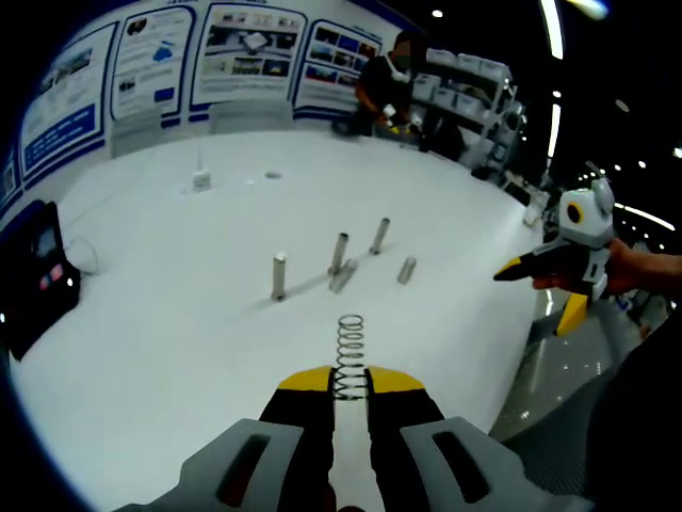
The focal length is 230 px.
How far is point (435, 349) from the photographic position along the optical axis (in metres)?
0.230

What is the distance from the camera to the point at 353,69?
1.851 m

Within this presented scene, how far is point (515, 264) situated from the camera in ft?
0.788

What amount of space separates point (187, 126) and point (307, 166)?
170.1 cm

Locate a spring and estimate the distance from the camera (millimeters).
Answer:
(350, 341), 217 millimeters

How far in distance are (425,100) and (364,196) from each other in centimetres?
249.6

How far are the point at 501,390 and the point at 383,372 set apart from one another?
0.224 m

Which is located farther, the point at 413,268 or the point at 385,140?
the point at 385,140

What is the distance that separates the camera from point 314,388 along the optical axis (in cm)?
8.1

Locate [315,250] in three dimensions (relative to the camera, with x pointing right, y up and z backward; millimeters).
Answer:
(-40, 16, -315)

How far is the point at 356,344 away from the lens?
0.217 metres

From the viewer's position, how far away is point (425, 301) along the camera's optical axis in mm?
286

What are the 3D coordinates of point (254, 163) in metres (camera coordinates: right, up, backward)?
(-0.240, 0.260, -0.528)

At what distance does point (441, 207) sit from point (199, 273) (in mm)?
591

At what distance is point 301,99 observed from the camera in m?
1.824

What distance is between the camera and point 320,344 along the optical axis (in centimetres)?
21.0

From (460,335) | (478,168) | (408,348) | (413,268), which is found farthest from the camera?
(478,168)

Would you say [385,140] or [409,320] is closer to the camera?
[409,320]
